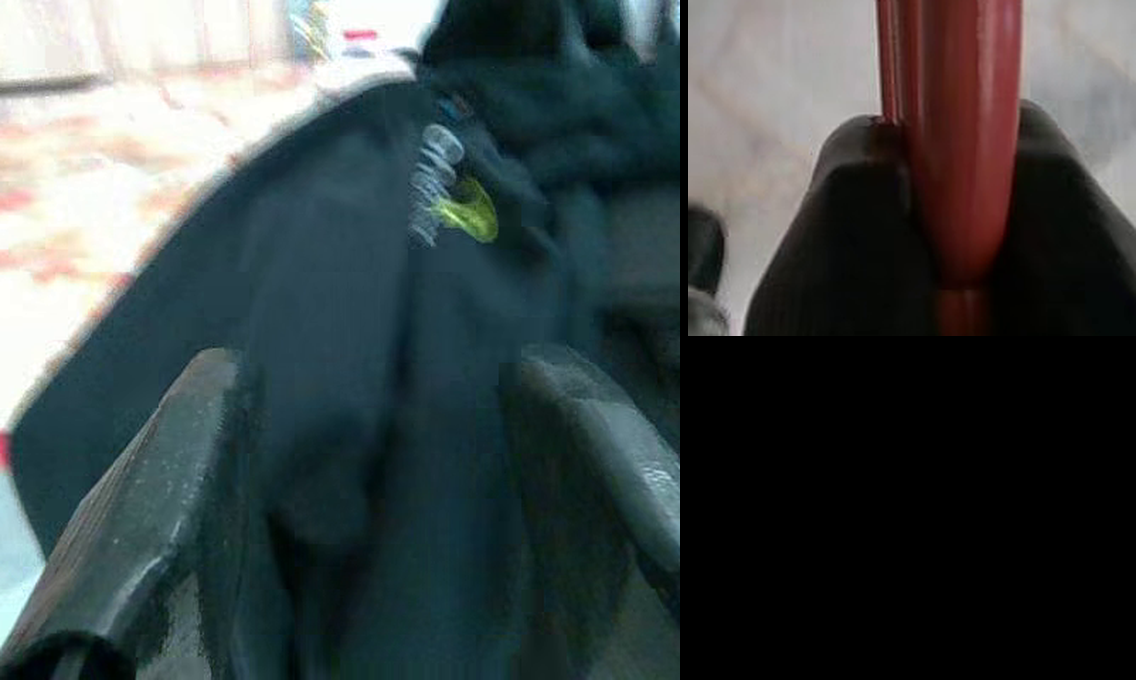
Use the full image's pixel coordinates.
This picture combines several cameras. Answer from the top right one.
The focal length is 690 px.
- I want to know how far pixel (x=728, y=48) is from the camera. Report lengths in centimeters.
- 61.5 cm.
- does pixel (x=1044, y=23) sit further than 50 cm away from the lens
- Yes.
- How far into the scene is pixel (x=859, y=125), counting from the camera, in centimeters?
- 8.2 cm.
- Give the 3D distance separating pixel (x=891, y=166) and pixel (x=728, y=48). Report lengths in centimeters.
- 57.8 cm.
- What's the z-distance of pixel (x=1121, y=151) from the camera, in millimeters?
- 730 mm.
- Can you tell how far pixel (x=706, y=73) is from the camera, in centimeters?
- 61.0 cm.
